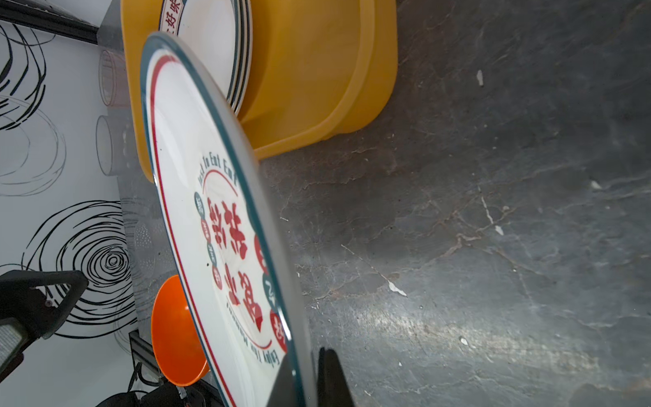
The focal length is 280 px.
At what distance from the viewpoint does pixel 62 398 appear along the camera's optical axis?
0.587 meters

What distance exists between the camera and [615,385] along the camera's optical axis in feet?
0.511

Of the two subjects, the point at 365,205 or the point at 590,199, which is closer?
the point at 590,199

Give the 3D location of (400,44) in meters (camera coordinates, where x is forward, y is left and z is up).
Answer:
(0.205, -0.054, 0.108)

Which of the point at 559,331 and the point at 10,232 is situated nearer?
the point at 559,331

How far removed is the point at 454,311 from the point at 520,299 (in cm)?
4.1

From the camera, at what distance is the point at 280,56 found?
27.3cm

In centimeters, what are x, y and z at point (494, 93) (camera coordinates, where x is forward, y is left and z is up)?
(17.6, -10.2, 6.3)

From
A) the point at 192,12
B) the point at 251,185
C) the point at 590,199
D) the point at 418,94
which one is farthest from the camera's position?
the point at 192,12

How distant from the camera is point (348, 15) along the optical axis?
224 millimetres

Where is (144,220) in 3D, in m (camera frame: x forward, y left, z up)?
(0.557, 0.381, -0.035)

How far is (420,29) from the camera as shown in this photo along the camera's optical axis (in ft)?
0.646

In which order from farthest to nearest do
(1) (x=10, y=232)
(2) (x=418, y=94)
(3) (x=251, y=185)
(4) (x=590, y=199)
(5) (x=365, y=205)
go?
1. (1) (x=10, y=232)
2. (5) (x=365, y=205)
3. (2) (x=418, y=94)
4. (4) (x=590, y=199)
5. (3) (x=251, y=185)

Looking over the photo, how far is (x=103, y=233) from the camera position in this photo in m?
0.672

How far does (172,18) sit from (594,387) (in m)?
0.500

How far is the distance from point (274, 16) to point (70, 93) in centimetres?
69.0

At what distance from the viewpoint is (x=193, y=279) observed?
0.692 feet

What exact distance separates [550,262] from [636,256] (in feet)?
0.107

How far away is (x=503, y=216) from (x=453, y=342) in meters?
0.091

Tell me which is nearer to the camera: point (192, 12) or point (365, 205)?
point (365, 205)

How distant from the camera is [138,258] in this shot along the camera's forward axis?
0.602 meters

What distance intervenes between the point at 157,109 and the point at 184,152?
0.027 m

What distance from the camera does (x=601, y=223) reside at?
15.3 cm
